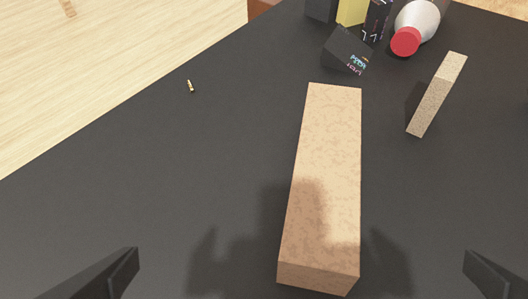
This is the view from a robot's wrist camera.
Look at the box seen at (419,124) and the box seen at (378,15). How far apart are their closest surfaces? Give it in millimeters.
~118 mm
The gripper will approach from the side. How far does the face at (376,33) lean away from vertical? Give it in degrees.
~0 deg
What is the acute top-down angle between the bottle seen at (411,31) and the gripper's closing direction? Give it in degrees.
~59 deg
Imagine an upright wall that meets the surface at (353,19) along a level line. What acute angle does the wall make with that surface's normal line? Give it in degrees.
~90 deg
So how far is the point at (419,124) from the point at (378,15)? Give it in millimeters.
~157 mm
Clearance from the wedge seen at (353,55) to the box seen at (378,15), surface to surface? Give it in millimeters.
~10 mm
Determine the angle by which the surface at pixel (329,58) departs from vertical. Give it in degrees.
~0 deg
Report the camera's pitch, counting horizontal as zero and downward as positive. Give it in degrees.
~51 deg
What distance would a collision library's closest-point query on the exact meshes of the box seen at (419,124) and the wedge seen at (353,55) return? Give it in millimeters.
~72 mm
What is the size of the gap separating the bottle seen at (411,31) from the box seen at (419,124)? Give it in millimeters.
~69 mm
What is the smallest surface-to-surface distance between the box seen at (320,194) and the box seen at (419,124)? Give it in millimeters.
~51 mm
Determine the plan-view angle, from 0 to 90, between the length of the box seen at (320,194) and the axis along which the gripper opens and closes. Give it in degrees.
~79 deg
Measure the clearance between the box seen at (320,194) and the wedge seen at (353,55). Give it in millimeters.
~77 mm
